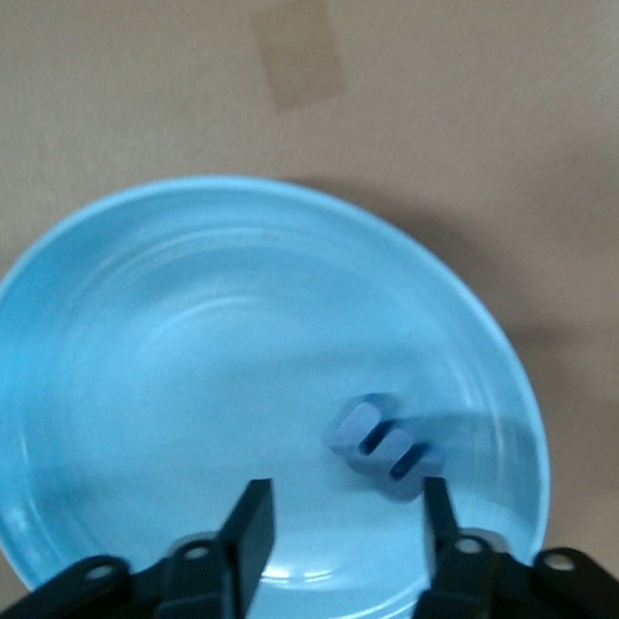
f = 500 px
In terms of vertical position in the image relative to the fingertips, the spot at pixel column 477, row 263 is further up.
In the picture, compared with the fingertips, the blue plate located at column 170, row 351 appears higher.
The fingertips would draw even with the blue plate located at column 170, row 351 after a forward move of 1.5 cm.
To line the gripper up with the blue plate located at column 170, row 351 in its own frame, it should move 6.3 cm left and 4.8 cm up.
